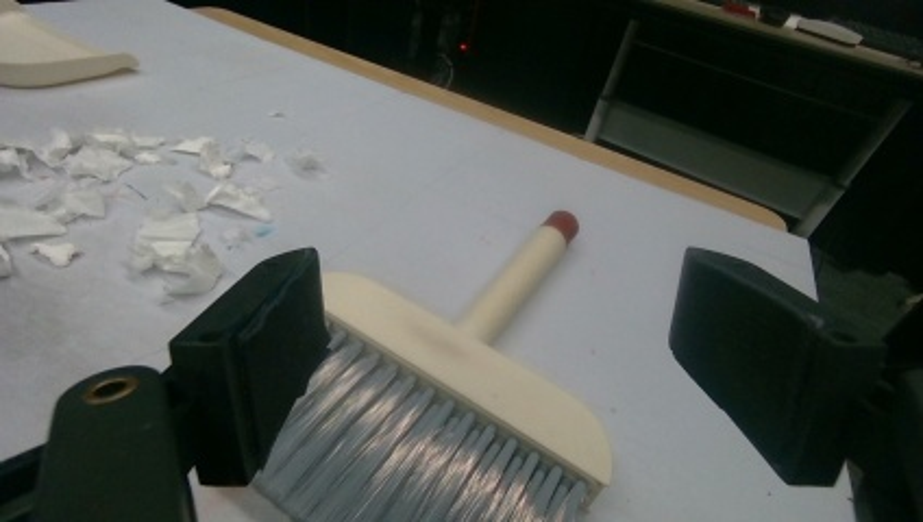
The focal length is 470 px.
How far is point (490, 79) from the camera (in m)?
1.97
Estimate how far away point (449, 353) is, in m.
0.22
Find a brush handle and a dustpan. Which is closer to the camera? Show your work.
Brush handle: at (495, 307), depth ≈ 25.8 cm
Dustpan: at (27, 70), depth ≈ 35.4 cm
Compare the depths: 25.8 < 35.4
Answer: brush handle
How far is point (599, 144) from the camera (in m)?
1.70
